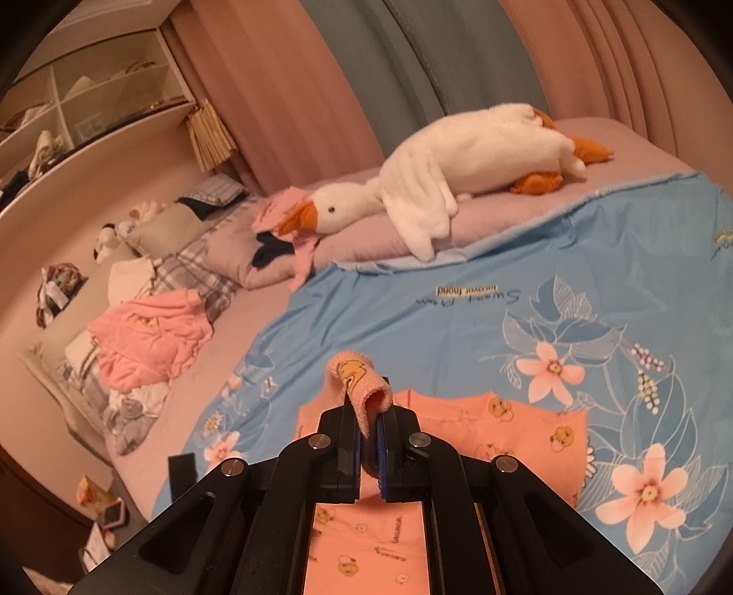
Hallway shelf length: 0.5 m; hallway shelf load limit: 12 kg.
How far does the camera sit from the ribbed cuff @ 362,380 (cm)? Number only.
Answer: 10.8
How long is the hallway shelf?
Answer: 0.5 m
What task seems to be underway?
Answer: Handling or folding clothes on a bed
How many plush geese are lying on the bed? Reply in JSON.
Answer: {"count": 1}
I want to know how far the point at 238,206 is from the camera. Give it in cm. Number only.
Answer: 125.3
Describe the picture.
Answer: A black gripper holds part of a peach printed garment over a bed with a blue floral cover, with a large white plush bird, pillows and other clothes nearby.
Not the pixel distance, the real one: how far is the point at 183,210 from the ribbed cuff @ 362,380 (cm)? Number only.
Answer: 147.7
